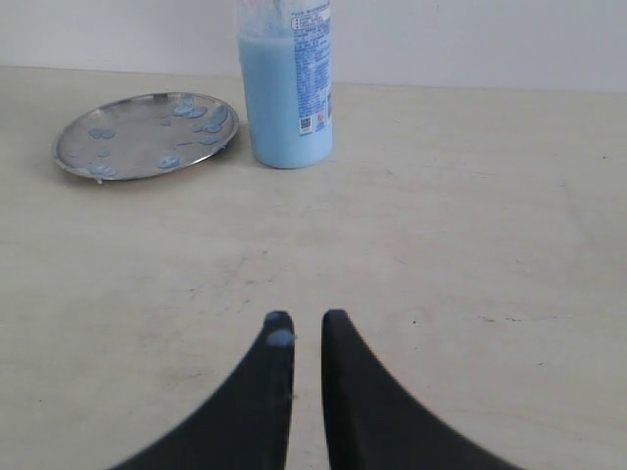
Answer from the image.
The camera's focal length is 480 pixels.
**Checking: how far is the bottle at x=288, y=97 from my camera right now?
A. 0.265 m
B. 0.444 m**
B

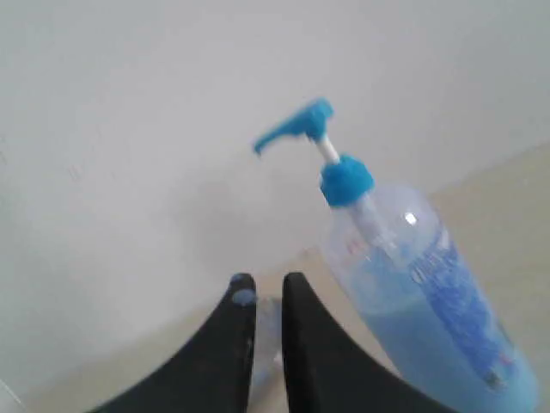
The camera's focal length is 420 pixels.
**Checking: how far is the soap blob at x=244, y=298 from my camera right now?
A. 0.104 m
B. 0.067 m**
A

